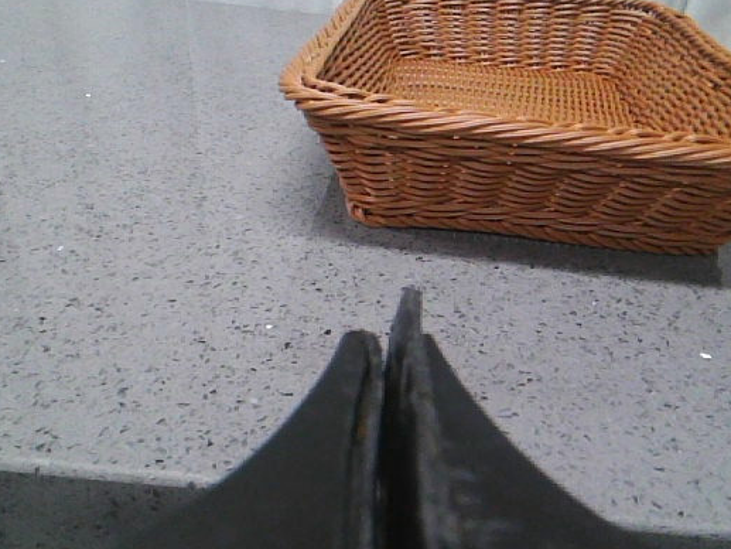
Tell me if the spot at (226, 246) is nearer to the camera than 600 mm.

Yes

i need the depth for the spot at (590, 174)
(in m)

0.270 m

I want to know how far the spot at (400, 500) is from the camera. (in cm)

8.8 cm

